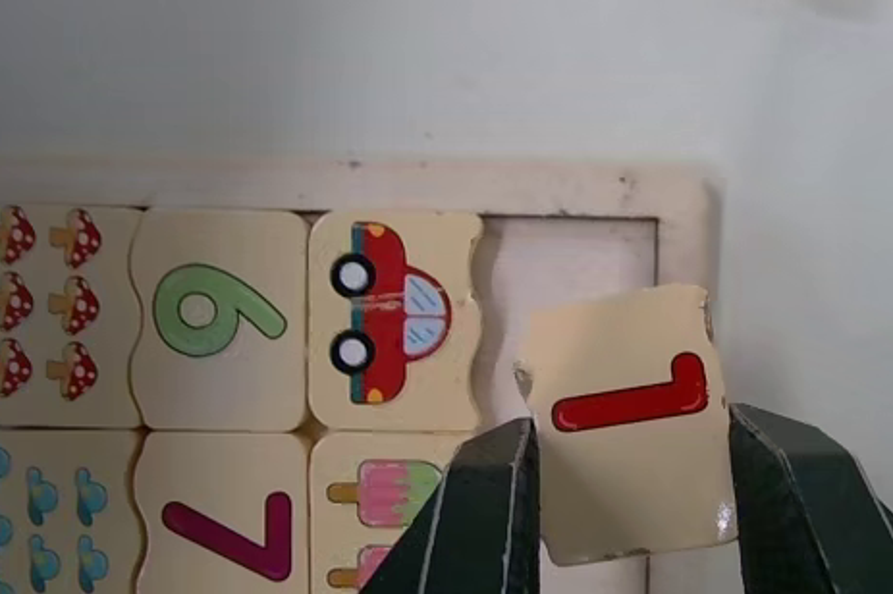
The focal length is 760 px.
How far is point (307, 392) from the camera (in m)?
0.12
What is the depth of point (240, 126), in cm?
12.4
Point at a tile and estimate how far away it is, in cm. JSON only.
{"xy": [216, 272], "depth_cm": 12.3}
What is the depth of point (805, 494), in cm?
7.6
